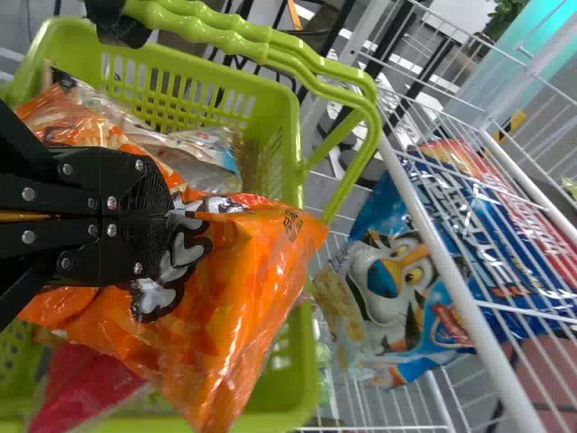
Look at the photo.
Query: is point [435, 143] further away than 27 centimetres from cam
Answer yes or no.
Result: yes
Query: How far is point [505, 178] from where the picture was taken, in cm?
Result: I'd say 48.0 centimetres.
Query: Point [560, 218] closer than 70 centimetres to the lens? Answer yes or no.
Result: yes
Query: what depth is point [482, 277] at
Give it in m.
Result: That's 0.373 metres.
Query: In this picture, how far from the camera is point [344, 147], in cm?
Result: The camera is 249.4 centimetres from point [344, 147].
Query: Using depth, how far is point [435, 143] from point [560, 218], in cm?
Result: 17.3 centimetres or so.
